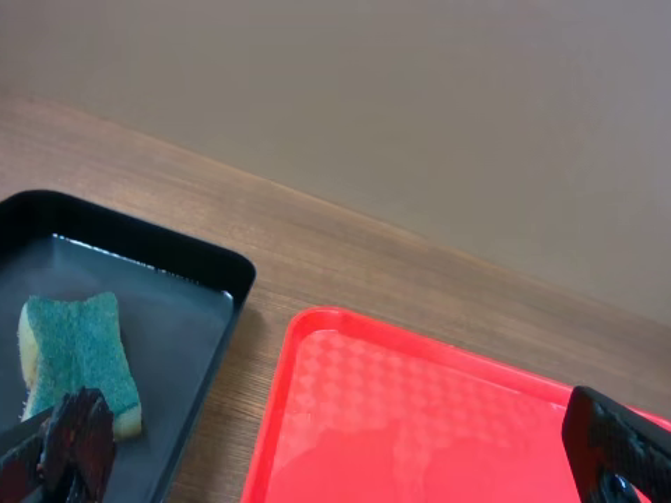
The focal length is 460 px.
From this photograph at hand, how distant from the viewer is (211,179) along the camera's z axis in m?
0.563

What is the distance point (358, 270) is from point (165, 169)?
261mm

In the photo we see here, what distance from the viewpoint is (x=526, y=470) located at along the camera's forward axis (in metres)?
0.334

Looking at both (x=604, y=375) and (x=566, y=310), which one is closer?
(x=604, y=375)

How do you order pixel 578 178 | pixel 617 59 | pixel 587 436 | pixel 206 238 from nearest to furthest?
pixel 587 436
pixel 206 238
pixel 617 59
pixel 578 178

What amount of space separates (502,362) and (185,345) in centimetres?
30.0

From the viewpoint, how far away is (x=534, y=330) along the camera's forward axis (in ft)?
1.707

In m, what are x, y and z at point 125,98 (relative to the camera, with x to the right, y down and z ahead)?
(-0.271, -0.197, 0.585)

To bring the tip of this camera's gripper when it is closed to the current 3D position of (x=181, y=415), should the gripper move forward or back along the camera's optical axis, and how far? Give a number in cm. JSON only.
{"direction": "forward", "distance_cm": 17.7}

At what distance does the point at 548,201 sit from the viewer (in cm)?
59.4

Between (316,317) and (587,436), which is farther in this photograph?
(316,317)

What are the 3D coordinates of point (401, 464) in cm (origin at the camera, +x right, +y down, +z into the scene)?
(4.4, 14.2, 30.1)

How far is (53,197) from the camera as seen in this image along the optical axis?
1.155 ft

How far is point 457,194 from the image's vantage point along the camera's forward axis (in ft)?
1.975

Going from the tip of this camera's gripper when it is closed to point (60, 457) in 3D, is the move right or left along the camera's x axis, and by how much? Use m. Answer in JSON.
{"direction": "left", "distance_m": 0.046}

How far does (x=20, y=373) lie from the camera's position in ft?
0.852

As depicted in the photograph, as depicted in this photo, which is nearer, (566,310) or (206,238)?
(206,238)

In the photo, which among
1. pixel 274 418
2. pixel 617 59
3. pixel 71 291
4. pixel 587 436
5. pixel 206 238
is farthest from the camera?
pixel 617 59

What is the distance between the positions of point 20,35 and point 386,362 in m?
0.591

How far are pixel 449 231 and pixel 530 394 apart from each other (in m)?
0.271

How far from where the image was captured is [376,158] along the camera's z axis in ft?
1.931

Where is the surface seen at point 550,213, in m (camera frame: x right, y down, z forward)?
(0.286, -0.051, 0.601)

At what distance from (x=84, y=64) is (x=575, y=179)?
2.095 ft

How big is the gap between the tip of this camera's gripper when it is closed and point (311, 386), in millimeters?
245

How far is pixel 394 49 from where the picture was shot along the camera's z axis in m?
0.525

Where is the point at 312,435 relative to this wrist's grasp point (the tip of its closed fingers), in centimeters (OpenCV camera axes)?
(-1.5, 8.6, 20.1)

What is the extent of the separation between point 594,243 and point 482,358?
32.4 cm
